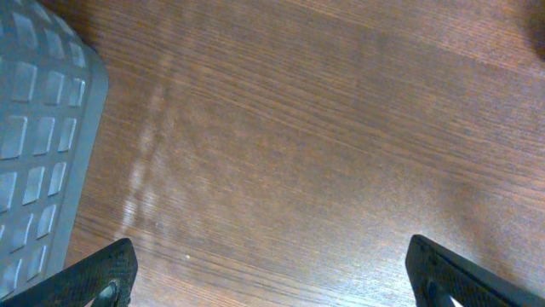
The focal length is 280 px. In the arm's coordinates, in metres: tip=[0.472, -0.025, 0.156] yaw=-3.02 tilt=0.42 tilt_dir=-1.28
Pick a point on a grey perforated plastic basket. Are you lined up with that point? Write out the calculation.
Grey perforated plastic basket: pixel (54, 77)
Spot straight below the gripper: (285, 183)
Gap right in the picture ≈ -0.154 m
Gap up in the picture ≈ 0.081 m
Picture right, in the arm's axes = (cos(yaw), sin(yaw)) = (cos(-3.02), sin(-3.02)) = (-0.993, -0.121)
Picture up, in the arm's axes = (-sin(yaw), cos(yaw)) = (0.121, -0.993)
Move = gap right × picture right + gap up × picture up = -0.154 × (-0.993, -0.121) + 0.081 × (0.121, -0.993) = (0.163, -0.062) m
New position = tip + move = (0.472, -0.025) + (0.163, -0.062) = (0.635, -0.087) m
Distance to move = √(0.163² + (-0.062)²) = 0.174 m
Lined up (within 0.02 m)? 0.174 ≥ 0.02, so no
